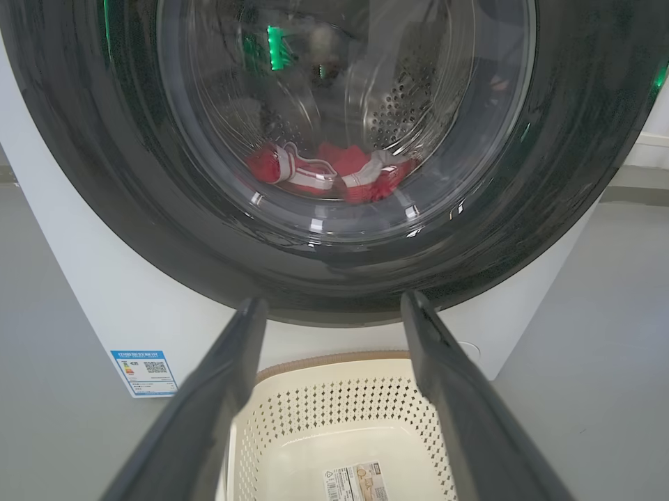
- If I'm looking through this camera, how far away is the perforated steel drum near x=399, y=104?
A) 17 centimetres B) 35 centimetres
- B
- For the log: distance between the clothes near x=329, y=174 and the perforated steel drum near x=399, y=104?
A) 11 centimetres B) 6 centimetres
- A
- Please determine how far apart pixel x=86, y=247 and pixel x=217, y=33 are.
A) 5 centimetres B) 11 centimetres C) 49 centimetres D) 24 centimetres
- D
